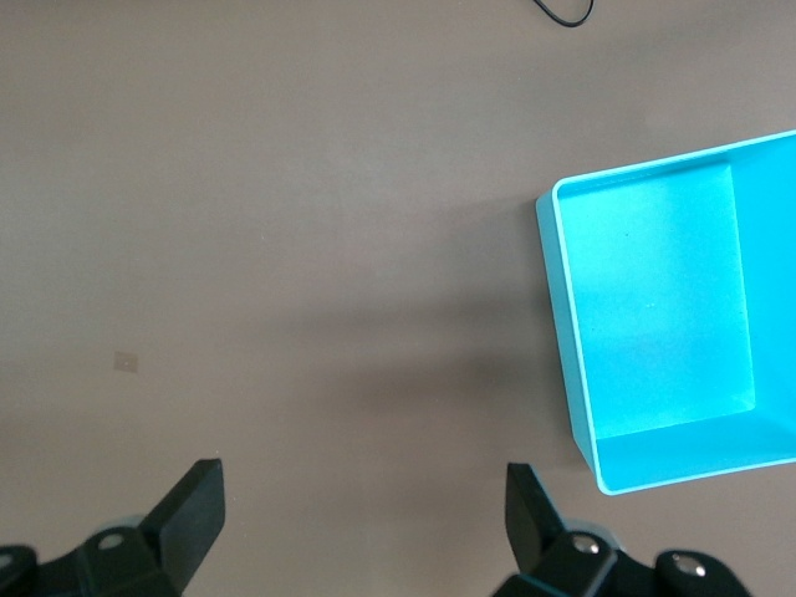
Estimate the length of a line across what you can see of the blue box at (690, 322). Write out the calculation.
Real span ≈ 32.2 cm
Endpoints: (664, 159), (714, 474)
Apparent span = √((714 - 664)² + (474 - 159)²) = 319 px
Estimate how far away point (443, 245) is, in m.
0.557
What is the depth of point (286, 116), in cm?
54.3
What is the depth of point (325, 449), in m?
0.587
